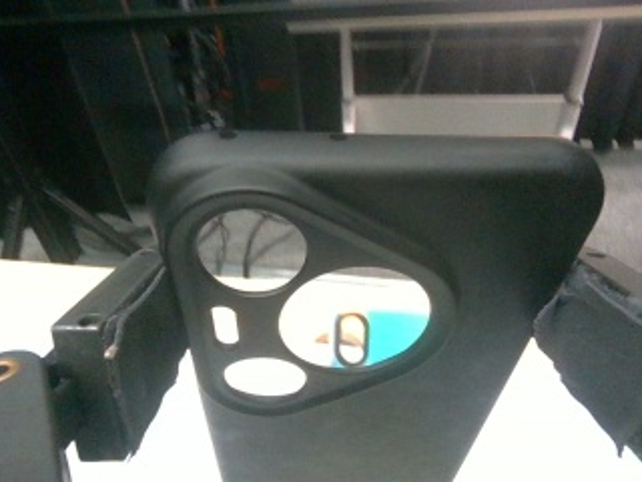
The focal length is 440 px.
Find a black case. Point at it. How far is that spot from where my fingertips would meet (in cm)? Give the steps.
Where the fingertips would meet: at (352, 265), depth ≈ 11.2 cm
Black case: at (468, 213), depth ≈ 7.1 cm
Forward = object depth - fingertip depth = 7.1 - 11.2 = -4.1 cm
Right of the fingertips ≈ 1.6 cm
Down from the fingertips ≈ -1.1 cm
Total distance = √(forward² + right² + down²) = √((-4.1)² + 1.6² + (-1.1)²) = 4.5 cm
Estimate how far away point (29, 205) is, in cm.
139.7
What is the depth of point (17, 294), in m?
0.484
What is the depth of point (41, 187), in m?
1.405
